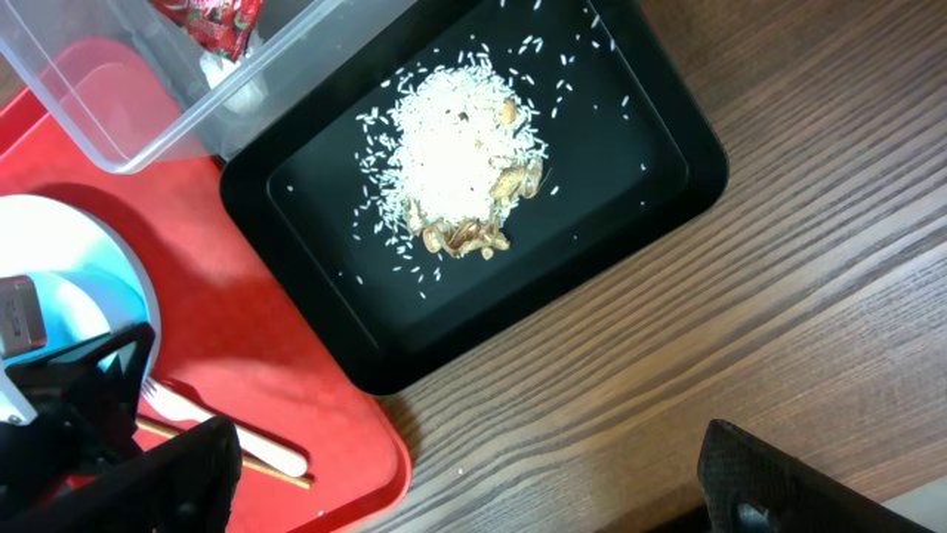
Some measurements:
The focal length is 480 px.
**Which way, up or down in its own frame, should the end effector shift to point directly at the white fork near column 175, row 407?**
down

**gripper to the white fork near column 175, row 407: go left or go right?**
left

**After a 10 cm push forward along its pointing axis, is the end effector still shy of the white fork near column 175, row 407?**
yes

